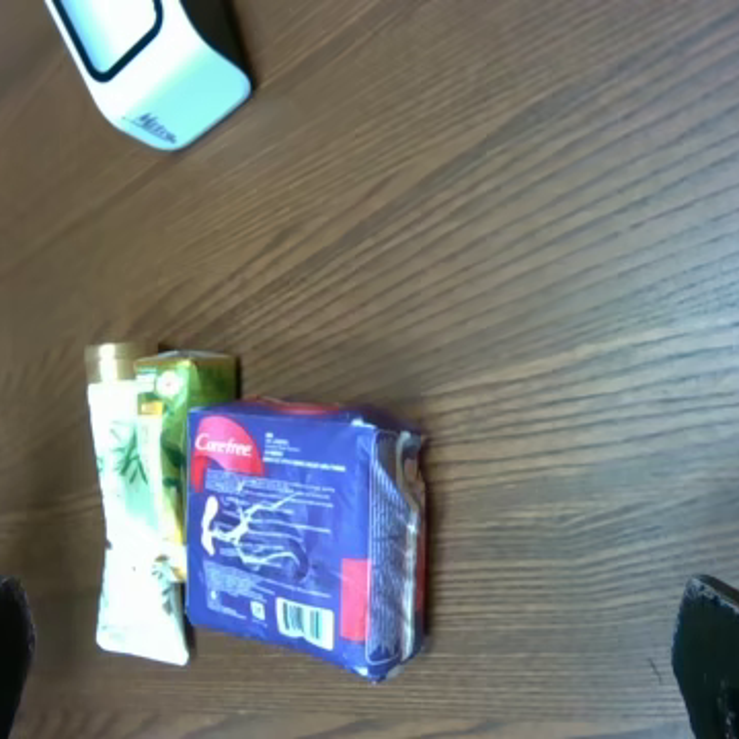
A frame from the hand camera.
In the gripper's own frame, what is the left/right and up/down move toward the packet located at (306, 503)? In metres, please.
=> It's 0.021 meters to the left and 0.117 meters down in the gripper's frame.
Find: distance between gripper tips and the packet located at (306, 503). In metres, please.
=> Estimated at 0.221 meters.
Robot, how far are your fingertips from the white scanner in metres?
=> 0.382 meters from the fingertips.
